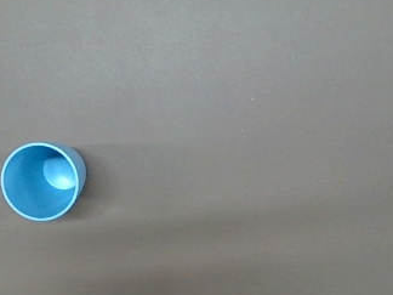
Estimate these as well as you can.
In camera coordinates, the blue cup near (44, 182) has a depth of 22 inches.
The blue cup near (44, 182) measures 3 inches across.
